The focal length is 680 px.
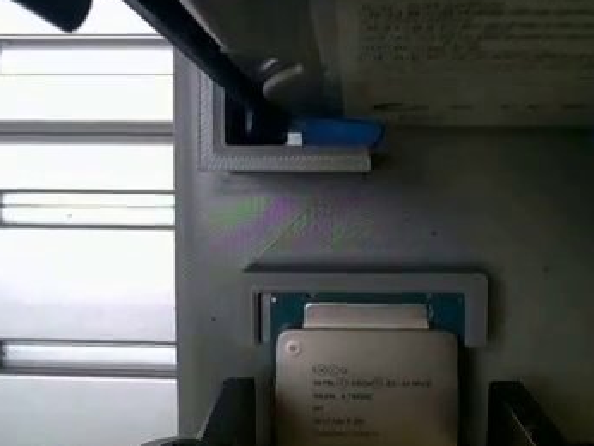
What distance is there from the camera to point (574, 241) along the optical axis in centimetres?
16.1

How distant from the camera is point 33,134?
0.176m

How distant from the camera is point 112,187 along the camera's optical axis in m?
0.175

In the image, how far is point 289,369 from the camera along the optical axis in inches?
6.08

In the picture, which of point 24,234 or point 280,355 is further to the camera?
point 24,234

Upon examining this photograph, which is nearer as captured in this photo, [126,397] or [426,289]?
[426,289]

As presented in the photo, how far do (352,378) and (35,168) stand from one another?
97 mm

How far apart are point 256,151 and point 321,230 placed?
0.044 m

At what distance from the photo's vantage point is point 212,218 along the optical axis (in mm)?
167

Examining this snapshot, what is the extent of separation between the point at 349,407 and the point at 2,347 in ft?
0.313

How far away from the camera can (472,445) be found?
165mm

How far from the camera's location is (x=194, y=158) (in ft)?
0.548

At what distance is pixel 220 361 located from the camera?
16.9 centimetres

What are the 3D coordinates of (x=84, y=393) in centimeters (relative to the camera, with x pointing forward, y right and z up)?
(18.0, -5.5, -4.5)

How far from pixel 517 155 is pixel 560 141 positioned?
11 millimetres

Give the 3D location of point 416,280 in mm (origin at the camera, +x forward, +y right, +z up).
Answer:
(155, 28, -13)

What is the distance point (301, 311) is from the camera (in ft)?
0.514

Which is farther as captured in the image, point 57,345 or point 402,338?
point 57,345

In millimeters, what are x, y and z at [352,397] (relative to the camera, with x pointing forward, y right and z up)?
(154, 13, -39)

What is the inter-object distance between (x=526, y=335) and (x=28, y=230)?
129 mm
